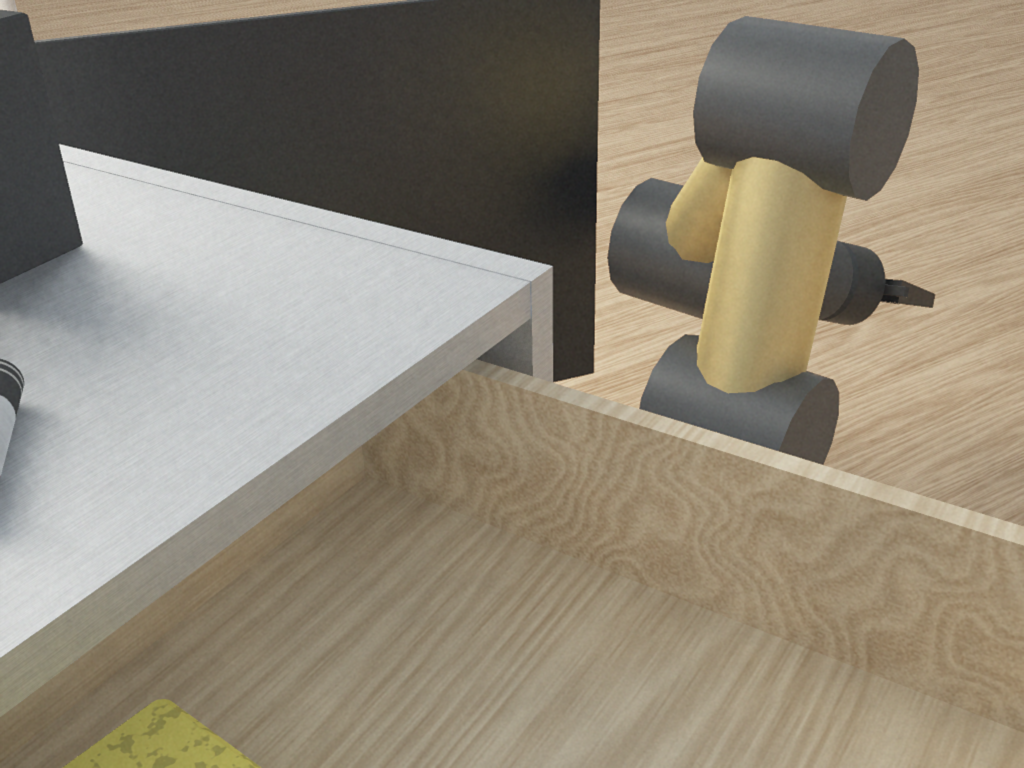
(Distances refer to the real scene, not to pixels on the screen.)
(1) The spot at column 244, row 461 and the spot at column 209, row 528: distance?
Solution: I'd say 2.1 centimeters.
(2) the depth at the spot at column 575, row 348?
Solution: Somewhere near 103.8 centimeters.
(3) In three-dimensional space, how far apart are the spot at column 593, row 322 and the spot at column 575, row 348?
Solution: Best guess: 3.0 centimeters.
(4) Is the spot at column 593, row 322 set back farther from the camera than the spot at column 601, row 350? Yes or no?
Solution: No.
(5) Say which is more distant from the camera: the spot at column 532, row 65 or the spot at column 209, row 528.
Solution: The spot at column 532, row 65 sits farther back.
